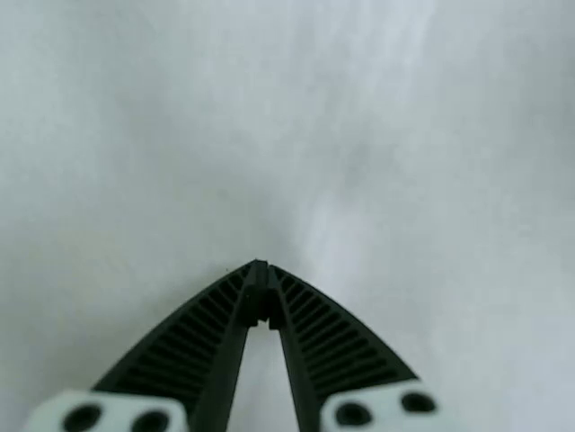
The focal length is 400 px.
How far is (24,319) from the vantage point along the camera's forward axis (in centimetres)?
15.2

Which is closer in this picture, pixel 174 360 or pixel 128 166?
pixel 174 360

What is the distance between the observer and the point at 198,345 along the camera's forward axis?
0.313 ft

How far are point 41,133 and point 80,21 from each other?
43 millimetres

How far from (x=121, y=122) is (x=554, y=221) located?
0.482 ft

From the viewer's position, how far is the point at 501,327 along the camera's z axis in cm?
12.7

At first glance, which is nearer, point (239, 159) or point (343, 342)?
point (343, 342)

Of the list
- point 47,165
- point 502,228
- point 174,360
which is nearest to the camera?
point 174,360

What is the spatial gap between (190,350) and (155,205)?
0.066 meters

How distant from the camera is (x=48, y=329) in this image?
150 mm

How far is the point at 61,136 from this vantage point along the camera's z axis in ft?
0.491

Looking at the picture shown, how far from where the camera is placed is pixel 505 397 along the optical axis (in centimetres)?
12.7

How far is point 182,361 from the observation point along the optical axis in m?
0.089

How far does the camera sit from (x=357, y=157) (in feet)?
0.438

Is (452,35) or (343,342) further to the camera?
(452,35)

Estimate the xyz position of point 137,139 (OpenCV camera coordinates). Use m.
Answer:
(-0.054, -0.027, 0.145)

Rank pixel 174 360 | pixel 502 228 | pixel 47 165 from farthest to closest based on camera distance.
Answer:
pixel 47 165
pixel 502 228
pixel 174 360

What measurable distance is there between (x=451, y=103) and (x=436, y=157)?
18 millimetres

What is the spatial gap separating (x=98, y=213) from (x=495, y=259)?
13.6cm

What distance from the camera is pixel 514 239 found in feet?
0.414

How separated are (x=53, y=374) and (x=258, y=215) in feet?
0.318

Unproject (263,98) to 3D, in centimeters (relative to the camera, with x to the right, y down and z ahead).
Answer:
(-0.8, -4.0, 13.8)

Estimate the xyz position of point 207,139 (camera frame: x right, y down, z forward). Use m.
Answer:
(-0.028, -0.027, 0.141)
